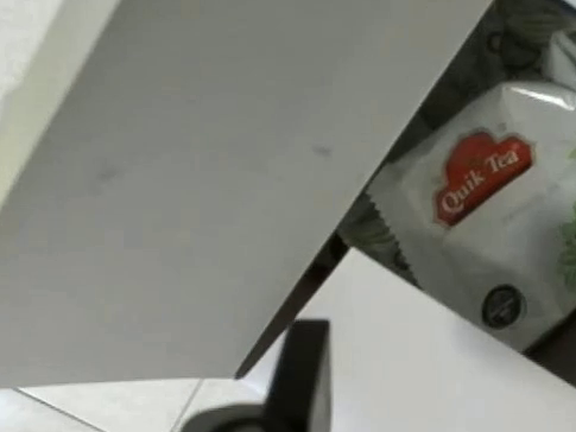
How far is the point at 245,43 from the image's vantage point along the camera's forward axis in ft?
0.544

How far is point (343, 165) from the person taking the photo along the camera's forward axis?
0.204 metres

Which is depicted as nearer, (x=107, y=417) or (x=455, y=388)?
(x=455, y=388)

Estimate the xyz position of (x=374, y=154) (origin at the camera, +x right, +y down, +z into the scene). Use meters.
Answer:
(0.021, -0.014, 0.207)

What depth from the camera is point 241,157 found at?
18.5cm

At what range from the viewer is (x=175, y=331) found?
21.2 centimetres

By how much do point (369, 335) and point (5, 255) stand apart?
0.297 feet

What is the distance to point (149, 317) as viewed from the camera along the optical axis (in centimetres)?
20.3

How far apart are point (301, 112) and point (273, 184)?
0.063 feet

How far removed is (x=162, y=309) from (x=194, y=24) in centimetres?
7.3

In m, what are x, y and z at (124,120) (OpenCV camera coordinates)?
(-0.029, -0.017, 0.163)

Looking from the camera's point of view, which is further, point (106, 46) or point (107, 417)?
point (107, 417)

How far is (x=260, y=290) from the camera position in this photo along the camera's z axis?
0.718ft

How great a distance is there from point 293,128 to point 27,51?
0.197m

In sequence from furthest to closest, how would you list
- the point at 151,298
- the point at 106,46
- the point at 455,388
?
the point at 455,388
the point at 151,298
the point at 106,46

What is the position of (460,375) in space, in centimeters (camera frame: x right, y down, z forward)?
(4.4, 4.1, 22.0)

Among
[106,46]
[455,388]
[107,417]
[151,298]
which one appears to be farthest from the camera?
[107,417]

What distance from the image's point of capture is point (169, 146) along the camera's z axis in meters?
0.172

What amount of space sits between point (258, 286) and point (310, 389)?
0.089 m

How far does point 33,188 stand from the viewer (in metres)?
0.162

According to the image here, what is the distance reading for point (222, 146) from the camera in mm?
180

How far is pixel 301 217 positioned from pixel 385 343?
0.040 meters
